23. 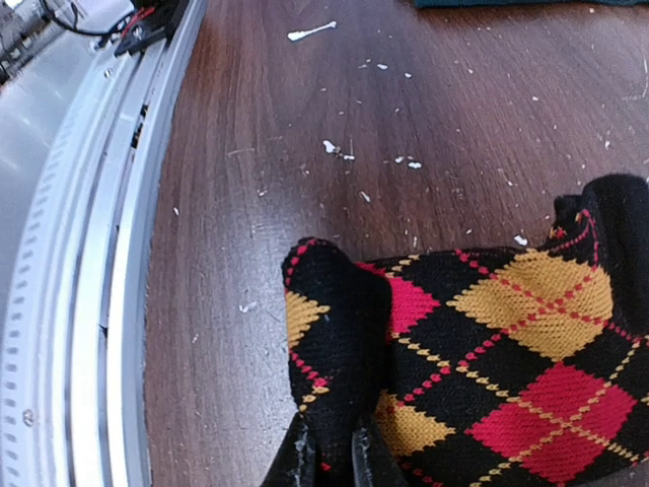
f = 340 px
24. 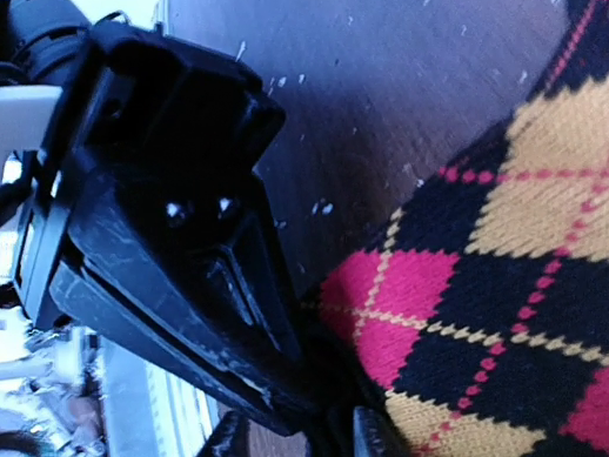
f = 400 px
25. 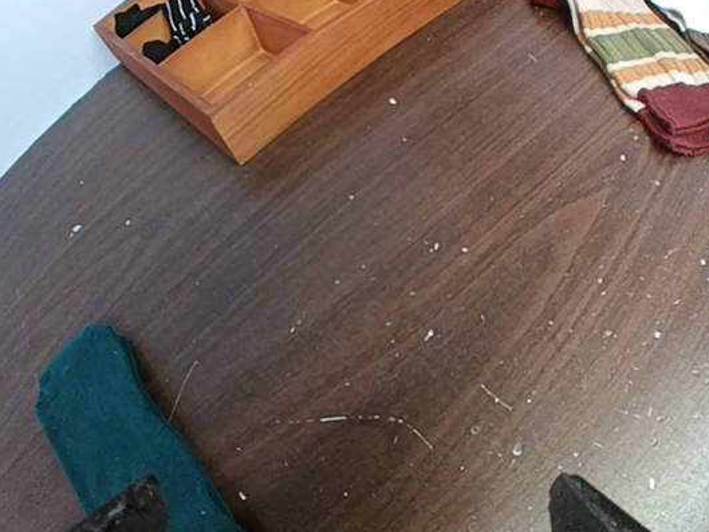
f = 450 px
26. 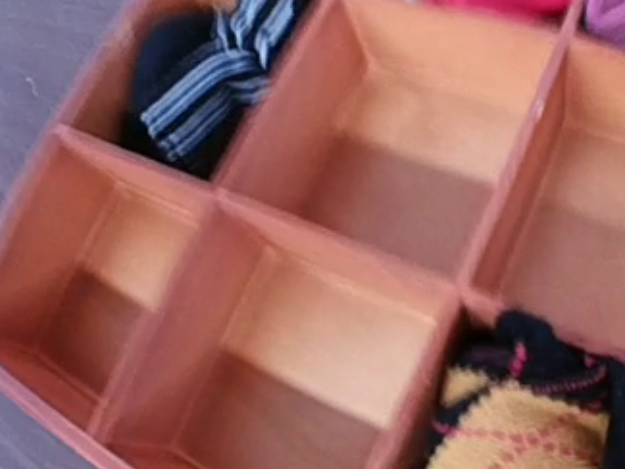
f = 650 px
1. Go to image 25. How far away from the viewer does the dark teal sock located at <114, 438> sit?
21.0cm
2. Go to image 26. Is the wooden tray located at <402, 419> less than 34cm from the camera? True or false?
true
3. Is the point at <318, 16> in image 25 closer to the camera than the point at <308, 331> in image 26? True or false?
false
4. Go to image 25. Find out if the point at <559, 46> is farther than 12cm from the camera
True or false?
true
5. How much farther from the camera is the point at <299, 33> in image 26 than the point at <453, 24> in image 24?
13.5cm
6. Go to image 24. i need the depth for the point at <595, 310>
5.4cm
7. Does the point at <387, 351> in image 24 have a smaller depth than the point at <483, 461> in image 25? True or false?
true
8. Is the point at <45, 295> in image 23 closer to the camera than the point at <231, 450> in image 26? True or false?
true
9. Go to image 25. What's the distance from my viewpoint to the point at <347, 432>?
20.1cm
